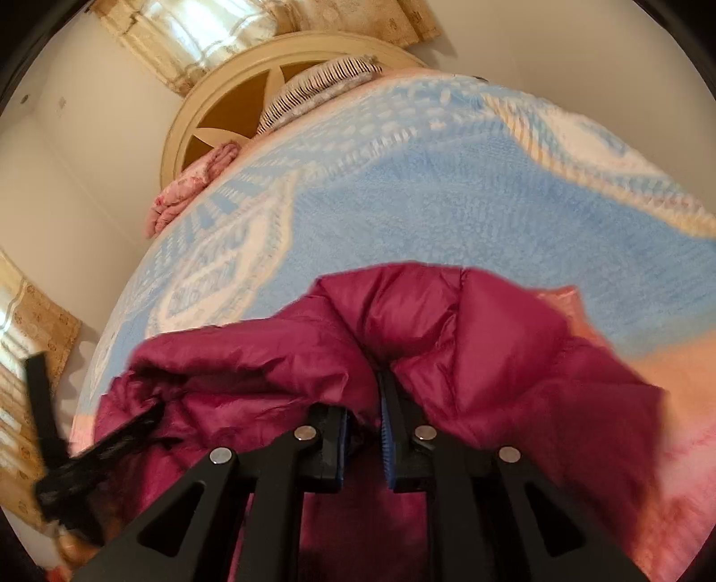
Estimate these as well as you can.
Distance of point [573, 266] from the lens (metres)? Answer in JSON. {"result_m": 0.117}
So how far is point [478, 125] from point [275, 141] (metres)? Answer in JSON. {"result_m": 0.753}
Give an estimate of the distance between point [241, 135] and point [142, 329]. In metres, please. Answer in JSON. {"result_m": 1.353}
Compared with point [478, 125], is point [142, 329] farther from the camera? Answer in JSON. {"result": true}
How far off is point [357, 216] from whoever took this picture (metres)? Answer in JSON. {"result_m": 0.230}
